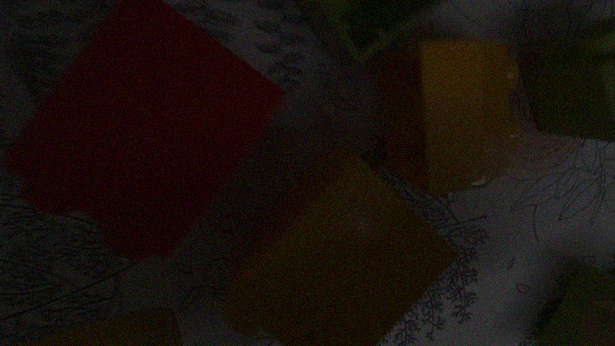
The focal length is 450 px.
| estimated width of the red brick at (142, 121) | 3.2 centimetres. |
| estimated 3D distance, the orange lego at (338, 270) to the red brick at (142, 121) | 4.6 centimetres. |
